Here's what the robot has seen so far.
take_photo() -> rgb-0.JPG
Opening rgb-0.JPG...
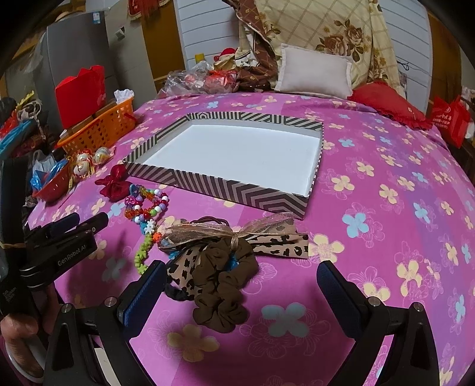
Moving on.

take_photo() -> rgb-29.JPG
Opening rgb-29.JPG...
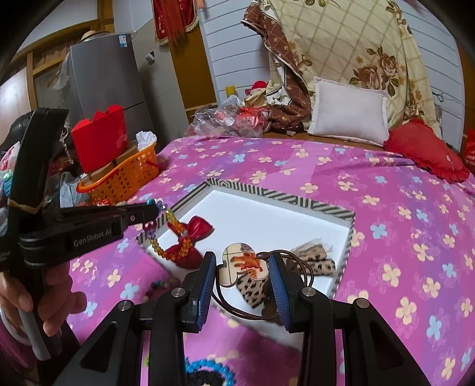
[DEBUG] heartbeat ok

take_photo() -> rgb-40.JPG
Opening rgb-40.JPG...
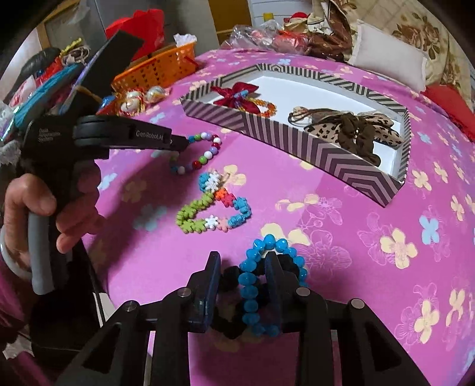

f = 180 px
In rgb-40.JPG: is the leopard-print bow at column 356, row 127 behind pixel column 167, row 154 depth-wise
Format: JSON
{"value": false}
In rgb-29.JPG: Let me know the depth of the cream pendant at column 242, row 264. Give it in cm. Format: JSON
{"value_cm": 12.1}
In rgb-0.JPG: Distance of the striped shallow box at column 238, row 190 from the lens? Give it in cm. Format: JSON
{"value_cm": 20.9}
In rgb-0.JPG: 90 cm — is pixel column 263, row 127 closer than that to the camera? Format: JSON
{"value": true}
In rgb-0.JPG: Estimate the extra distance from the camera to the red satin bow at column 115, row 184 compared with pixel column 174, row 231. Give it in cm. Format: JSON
{"value_cm": 11.7}
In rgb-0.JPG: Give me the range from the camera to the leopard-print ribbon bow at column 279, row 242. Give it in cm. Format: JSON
{"value_cm": 16.7}
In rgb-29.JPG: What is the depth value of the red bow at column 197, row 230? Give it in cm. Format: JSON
{"value_cm": 32.4}
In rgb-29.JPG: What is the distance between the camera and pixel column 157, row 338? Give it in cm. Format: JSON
{"value_cm": 4.7}
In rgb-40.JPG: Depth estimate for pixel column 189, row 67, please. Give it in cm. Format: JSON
{"value_cm": 46.0}
